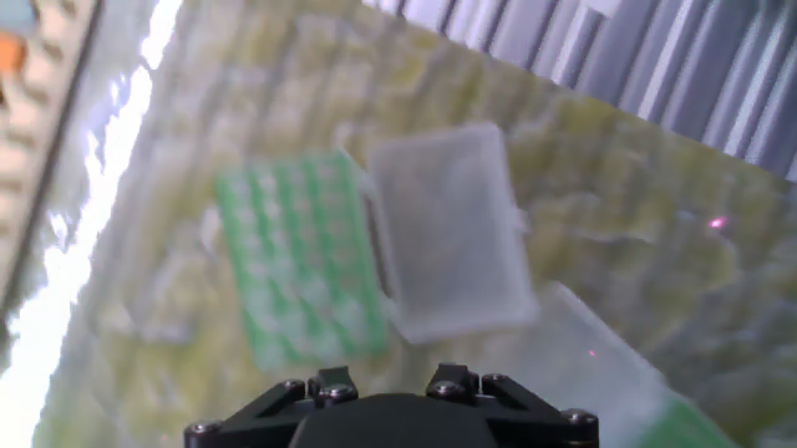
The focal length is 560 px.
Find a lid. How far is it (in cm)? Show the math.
Position in the image: (450, 223)
Edge pixels: (435, 134), (468, 331)
Size in the image = sqrt((468 - 435)^2 + (331 - 134)^2) = 200 px
Physical size: about 17.0 cm
Depth = focal length * physical size / size in the image = 560 * 17.0 / 200 = 47.6 cm
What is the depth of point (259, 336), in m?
0.34
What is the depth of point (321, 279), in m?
0.34
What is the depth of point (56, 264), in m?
0.48
